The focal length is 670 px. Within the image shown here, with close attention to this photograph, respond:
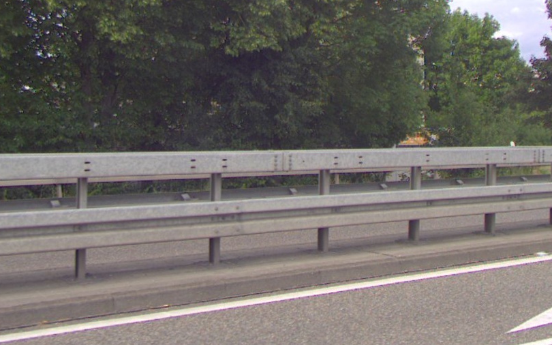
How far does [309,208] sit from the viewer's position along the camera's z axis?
6.71 m

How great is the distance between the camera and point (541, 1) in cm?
3338

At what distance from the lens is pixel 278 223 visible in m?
6.39

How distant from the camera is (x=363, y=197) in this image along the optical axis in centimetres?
700

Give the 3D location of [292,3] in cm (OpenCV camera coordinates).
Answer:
(45, -472, 1931)

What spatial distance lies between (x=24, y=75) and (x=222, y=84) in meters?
5.98

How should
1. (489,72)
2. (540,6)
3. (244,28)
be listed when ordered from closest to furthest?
(244,28)
(540,6)
(489,72)

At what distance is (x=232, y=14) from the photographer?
1878cm

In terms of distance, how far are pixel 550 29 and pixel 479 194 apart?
91.1 feet

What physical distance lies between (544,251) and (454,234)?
95cm

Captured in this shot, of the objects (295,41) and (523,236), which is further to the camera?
(295,41)

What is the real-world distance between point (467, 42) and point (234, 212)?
55043 mm

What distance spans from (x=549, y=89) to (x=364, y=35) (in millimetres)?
16857

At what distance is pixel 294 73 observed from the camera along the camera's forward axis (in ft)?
70.0

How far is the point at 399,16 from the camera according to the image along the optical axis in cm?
2078

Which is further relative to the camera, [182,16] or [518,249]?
[182,16]

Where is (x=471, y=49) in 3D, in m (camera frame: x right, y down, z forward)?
(16.28, -10.01, 57.09)

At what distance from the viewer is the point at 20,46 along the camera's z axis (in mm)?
18343

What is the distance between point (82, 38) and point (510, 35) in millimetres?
48742

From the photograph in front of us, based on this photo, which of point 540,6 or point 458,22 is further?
point 458,22

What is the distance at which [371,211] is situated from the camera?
23.4ft

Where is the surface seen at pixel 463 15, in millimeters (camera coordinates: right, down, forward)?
(16541, -13459, 60151)

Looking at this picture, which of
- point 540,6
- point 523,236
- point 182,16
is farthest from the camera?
point 540,6
